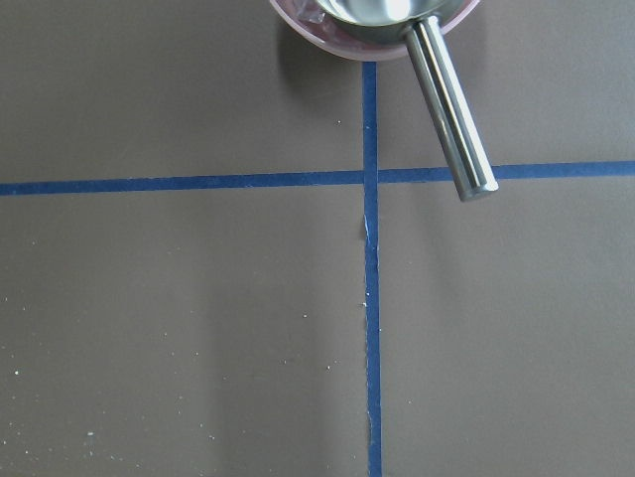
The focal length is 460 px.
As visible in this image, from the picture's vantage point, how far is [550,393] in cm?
33.2

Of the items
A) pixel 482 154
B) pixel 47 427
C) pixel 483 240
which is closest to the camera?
pixel 482 154

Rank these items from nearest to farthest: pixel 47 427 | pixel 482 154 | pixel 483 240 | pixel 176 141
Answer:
pixel 482 154 < pixel 483 240 < pixel 176 141 < pixel 47 427

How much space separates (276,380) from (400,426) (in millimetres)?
100

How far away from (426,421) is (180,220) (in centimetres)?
24.2

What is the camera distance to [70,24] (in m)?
0.36

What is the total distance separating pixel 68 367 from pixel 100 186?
0.15m

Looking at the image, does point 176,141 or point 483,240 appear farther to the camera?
point 176,141

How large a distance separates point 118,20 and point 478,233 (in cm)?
31.9

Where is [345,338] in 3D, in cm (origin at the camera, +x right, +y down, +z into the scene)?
(2.0, 7.7, 34.7)

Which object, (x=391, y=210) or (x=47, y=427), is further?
(x=47, y=427)

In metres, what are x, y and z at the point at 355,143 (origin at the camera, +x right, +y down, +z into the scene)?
(0.027, -0.069, 0.340)

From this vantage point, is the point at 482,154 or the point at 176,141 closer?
the point at 482,154

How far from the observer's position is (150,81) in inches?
13.99

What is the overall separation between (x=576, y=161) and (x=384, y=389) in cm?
21.5

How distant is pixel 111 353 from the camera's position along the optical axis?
37.0 centimetres

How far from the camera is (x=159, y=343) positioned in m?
0.36

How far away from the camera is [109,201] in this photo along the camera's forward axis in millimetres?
364

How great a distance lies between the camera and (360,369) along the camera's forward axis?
1.138 ft

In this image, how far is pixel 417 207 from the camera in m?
0.34

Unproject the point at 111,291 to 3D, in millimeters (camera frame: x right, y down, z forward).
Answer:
(-166, 44, 367)

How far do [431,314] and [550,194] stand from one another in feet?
0.39

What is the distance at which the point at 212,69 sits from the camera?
34.9cm
